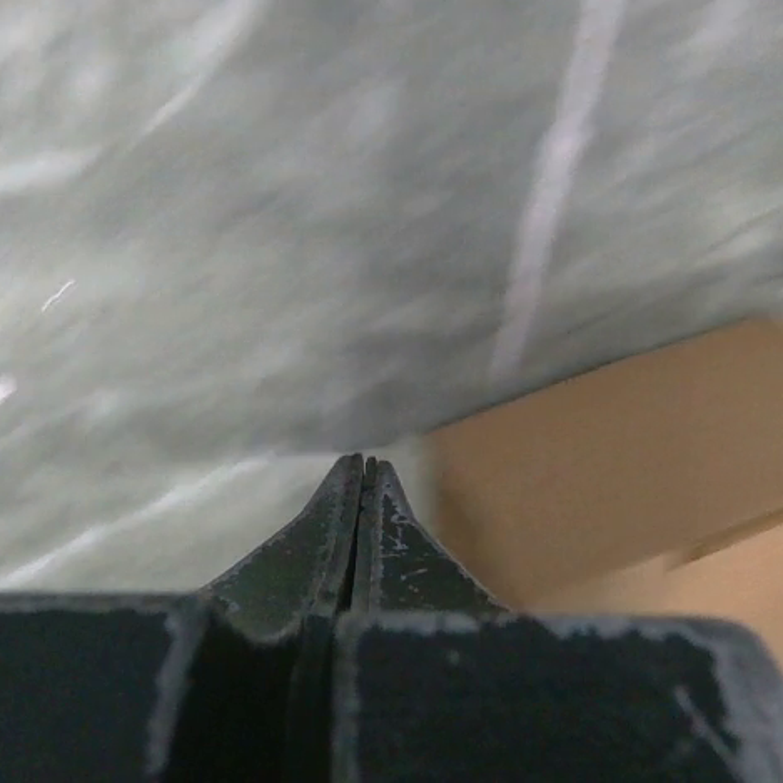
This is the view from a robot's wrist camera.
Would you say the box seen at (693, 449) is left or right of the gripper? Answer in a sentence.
With respect to the fingers, the box seen at (693, 449) is located on the right.
